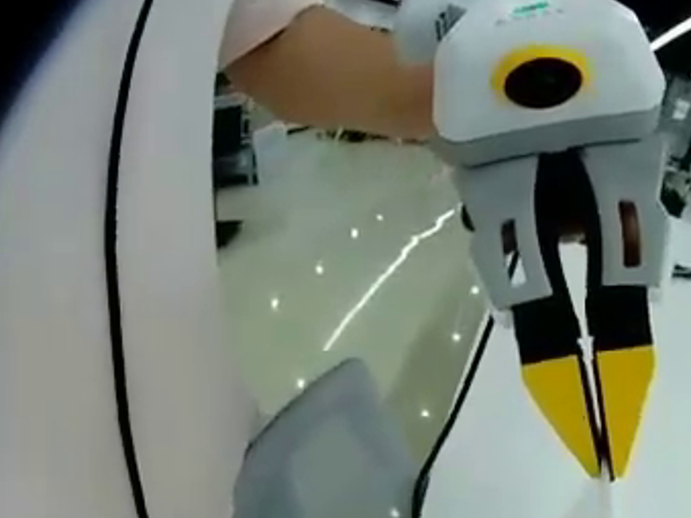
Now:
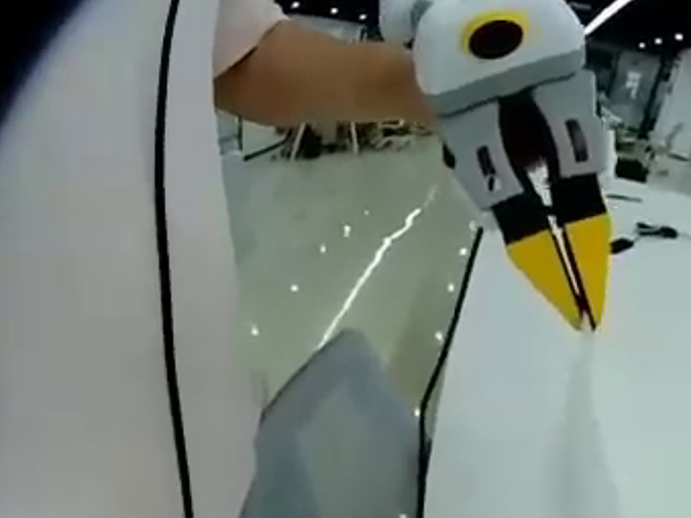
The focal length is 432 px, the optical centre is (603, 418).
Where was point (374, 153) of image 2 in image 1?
[416, 147]
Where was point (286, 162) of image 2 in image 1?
[330, 141]
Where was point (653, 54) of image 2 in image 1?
out of view
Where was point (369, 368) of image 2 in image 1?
[368, 402]
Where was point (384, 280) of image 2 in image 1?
[408, 278]
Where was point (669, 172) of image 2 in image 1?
out of view
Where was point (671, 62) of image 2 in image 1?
out of view
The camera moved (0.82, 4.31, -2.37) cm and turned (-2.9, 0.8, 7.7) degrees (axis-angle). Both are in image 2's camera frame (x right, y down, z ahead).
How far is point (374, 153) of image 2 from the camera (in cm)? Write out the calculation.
Match in image 1: (416, 147)
Lens distortion: too large to triangulate
Estimated depth ≈ 422.6 cm
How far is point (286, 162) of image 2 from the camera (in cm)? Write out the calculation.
Match in image 1: (330, 141)
Lens distortion: too large to triangulate
Estimated depth ≈ 363.1 cm
